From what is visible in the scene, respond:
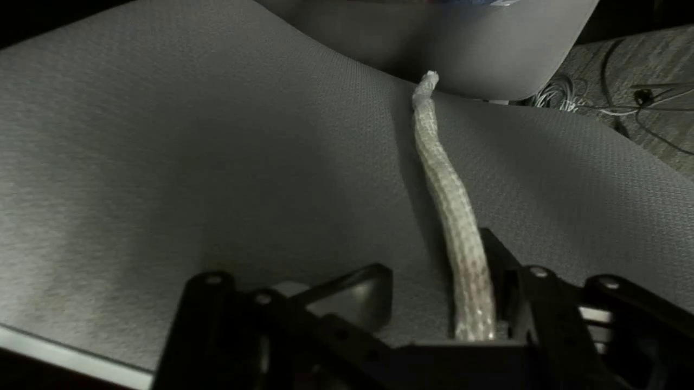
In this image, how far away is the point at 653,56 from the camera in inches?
43.70

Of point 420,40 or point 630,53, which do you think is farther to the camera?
point 630,53

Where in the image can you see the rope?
(451, 201)

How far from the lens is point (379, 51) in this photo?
0.581m

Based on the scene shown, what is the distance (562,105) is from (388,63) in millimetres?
449

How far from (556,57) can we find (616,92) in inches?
27.98

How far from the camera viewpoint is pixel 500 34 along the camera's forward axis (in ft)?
1.903

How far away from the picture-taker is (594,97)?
1144 millimetres

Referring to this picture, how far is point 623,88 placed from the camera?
1140 millimetres

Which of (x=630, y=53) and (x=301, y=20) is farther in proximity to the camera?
(x=630, y=53)

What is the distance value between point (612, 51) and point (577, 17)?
66.5cm

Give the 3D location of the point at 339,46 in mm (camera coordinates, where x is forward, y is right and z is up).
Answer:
(577, -13, 219)

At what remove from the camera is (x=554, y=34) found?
23.13 inches

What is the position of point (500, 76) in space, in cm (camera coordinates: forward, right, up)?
(61.3, 23.4, 18.7)

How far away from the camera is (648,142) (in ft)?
4.018

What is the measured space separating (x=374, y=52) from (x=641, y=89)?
0.405 m

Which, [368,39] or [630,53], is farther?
[630,53]

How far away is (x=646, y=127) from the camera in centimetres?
120.8
